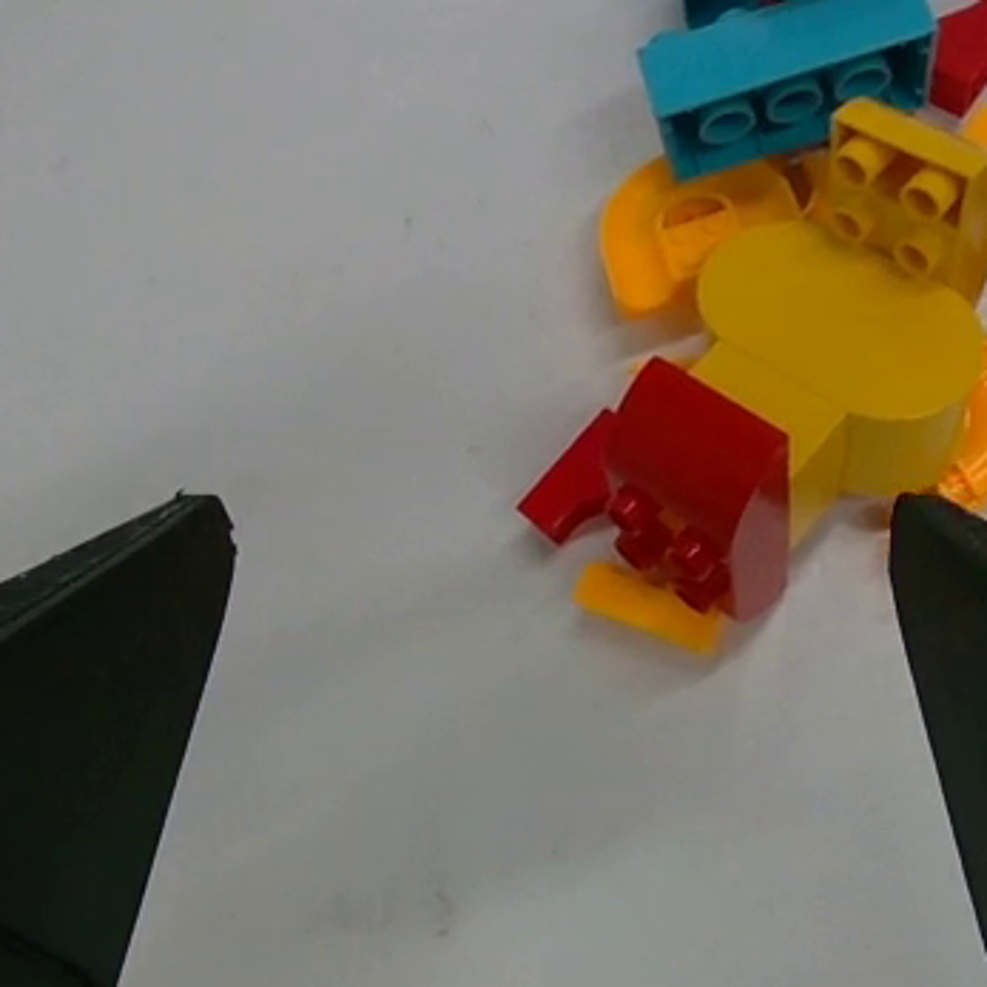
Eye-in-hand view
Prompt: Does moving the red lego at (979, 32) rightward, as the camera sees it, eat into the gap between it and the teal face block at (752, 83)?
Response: no

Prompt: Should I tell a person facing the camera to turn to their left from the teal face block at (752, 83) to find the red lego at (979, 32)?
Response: yes

